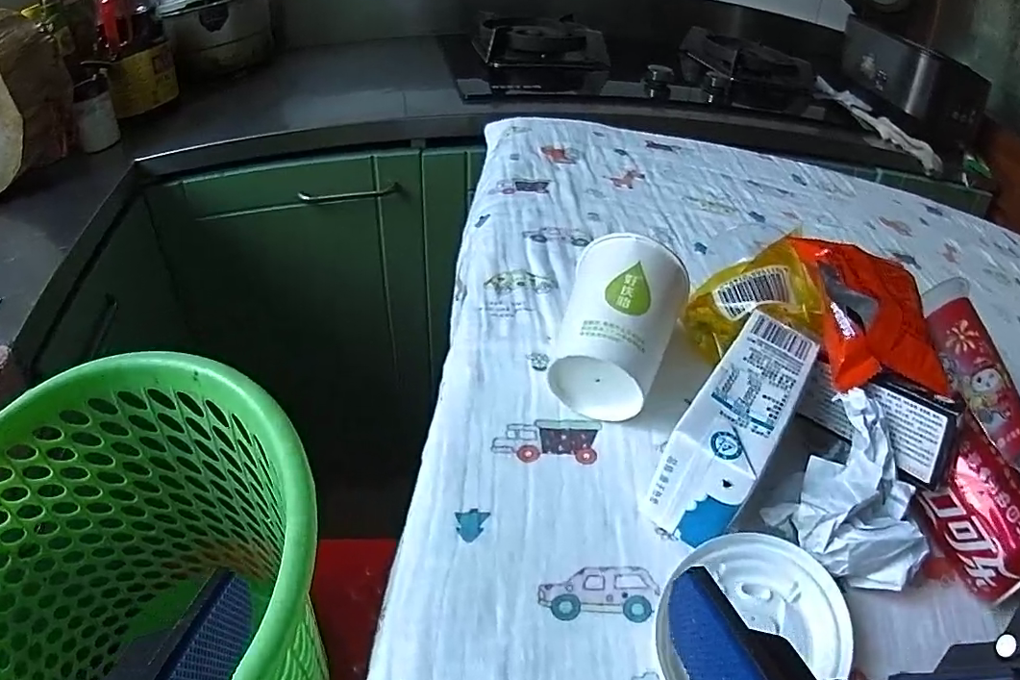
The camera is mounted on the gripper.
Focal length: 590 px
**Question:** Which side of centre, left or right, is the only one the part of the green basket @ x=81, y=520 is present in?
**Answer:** Left

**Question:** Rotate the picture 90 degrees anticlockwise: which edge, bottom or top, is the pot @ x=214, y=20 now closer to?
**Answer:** Bottom

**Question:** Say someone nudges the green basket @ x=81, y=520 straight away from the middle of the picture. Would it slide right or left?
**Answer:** Left

